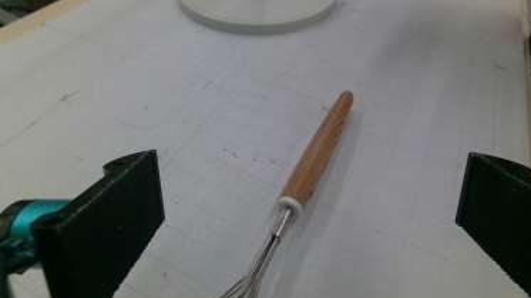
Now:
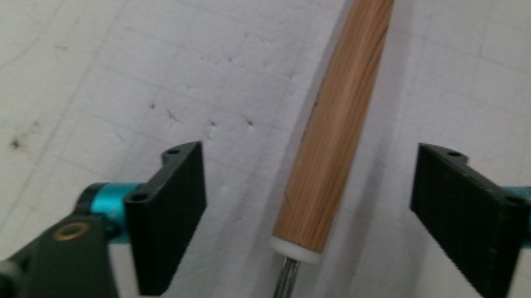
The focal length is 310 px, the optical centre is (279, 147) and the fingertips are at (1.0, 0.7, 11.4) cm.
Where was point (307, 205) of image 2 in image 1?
[298, 181]
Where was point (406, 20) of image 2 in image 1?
[357, 125]
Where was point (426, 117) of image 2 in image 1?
[366, 168]
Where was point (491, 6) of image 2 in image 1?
[403, 123]
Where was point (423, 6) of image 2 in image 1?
[367, 120]
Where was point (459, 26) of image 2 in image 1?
[385, 130]
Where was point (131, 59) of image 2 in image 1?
[217, 129]
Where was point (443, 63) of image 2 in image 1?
[376, 145]
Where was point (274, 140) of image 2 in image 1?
[285, 170]
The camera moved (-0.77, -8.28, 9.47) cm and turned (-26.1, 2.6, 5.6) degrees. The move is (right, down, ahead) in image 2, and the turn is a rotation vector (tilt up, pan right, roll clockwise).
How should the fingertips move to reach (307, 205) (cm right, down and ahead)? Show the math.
Match in image 1: (298, 181)
Lens distortion: small
With the camera's turn undone = (298, 181) rotated by (26.1, -2.6, -5.6) degrees = (280, 34)
Disparity in y = 34 − 205 = -171 px
Pixels from centre = 34 − 147 = -113 px
Depth = (focal length × move down − pixels from centre × move ahead) ÷ disparity = (310 × (-8.28) − (-113) × 9.47) ÷ (-171) = (-2566.8 − (-1070.11)) ÷ (-171) = -1496.69 ÷ (-171) = 8.8 cm
Right of the camera = (x − centre x) × depth ÷ focal length = (307 − 279) × 8.8 ÷ 310 = 0.8 cm
Down from the camera = (y − centre y) × depth ÷ focal length = (205 − 147) × 8.8 ÷ 310 = 1.6 cm
Offset = (right, down, depth) − fingertips = (0.8, 1.6, 8.8) − (1.0, 0.7, 11.4) = (-0.2, 0.9, -2.6) cm
Would closing now pinch that exact spot? maybe
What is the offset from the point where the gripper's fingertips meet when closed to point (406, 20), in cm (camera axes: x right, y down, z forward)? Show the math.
Match in image 1: (357, 125)
Lens distortion: small
With the camera's turn undone = (357, 125) rotated by (26.1, -2.6, -5.6) degrees = (343, -40)
Disparity in x = 343 − 406 = -63 px
Pixels from centre = 343 − 279 = 64 px
Depth = (focal length × move right − pixels from centre × move ahead) ÷ disparity = (310 × (-0.77) − 64 × 9.47) ÷ (-63) = (-238.7 − 606.08) ÷ (-63) = -844.78 ÷ (-63) = 13.4 cm
Right of the camera = (x − centre x) × depth ÷ focal length = (406 − 279) × 13.4 ÷ 310 = 5.5 cm
Down from the camera = (y − centre y) × depth ÷ focal length = (20 − 147) × 13.4 ÷ 310 = -5.5 cm
Offset = (right, down, depth) − fingertips = (5.5, -5.5, 13.4) − (1.0, 0.7, 11.4) = (4.5, -6.2, 2.0) cm
Would closing now pinch that exact spot? no
